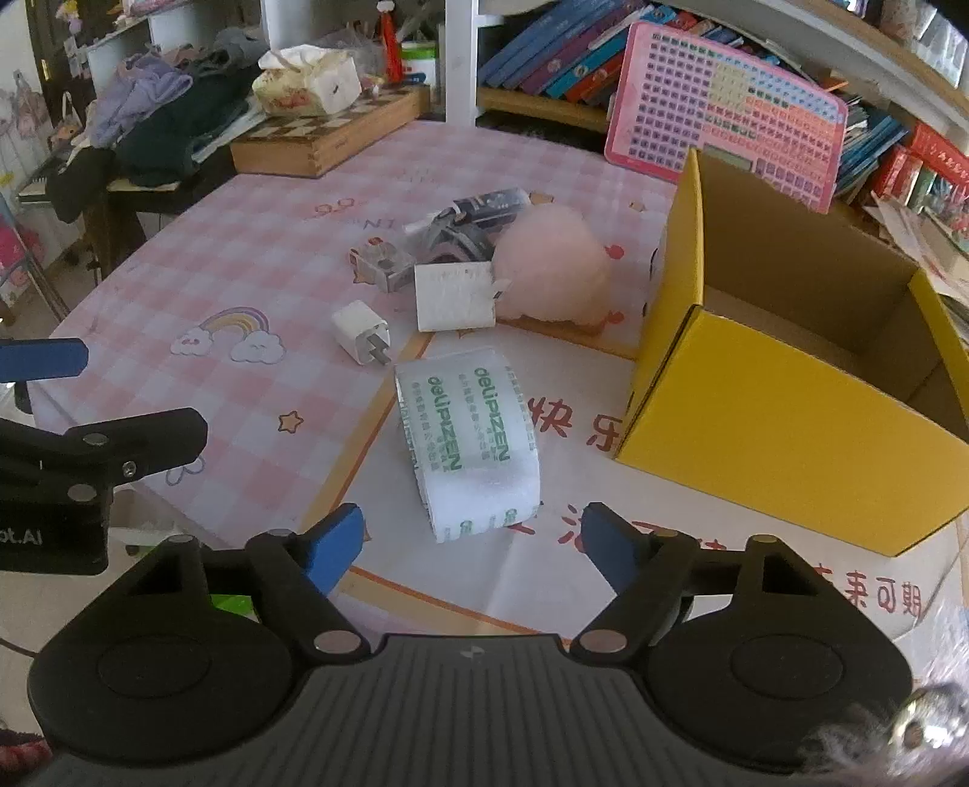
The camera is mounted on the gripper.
Is the tape roll at (467, 442) small enough across to fit a 8 centimeters opening?
Answer:
Yep
If I'm looking through this camera, how far away is the yellow box at (788, 418)? In centimeters, please. Number only.
Answer:
16.7
Measure longest side of the tape roll at (467, 442). In centimeters, please. Number only.
Answer:
7.3
